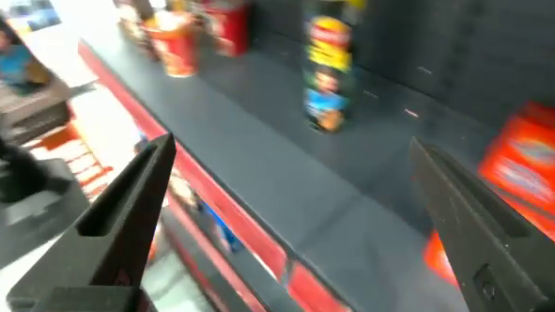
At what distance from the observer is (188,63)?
0.608m

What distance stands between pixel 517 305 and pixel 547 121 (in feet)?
1.213

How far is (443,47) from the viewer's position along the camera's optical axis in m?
0.405

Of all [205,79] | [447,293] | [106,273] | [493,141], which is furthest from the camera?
[205,79]

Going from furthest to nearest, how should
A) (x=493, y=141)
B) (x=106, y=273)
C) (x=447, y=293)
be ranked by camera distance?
(x=493, y=141) > (x=447, y=293) > (x=106, y=273)

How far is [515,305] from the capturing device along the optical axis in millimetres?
70

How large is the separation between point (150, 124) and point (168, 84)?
4.22 inches

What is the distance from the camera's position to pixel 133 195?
86 mm

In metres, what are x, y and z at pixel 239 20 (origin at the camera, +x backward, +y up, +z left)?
(-0.620, 0.278, 0.077)

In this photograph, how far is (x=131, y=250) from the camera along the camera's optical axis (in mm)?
83

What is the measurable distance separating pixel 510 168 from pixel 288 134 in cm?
28.4

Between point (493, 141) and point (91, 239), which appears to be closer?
point (91, 239)

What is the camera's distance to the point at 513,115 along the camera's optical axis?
39.0cm

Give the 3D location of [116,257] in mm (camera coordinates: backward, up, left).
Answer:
(-74, -25, 40)

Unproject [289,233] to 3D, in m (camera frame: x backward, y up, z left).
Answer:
(-0.358, -0.091, -0.014)

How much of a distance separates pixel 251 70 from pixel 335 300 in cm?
45.3

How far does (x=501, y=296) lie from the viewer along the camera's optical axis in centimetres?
7.4

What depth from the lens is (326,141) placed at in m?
0.457

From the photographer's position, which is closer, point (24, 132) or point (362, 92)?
point (362, 92)

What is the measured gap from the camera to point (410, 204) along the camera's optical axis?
37.6 cm

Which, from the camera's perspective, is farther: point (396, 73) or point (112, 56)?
point (112, 56)

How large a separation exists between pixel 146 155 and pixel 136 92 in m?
0.568

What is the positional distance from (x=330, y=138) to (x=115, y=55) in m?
0.576
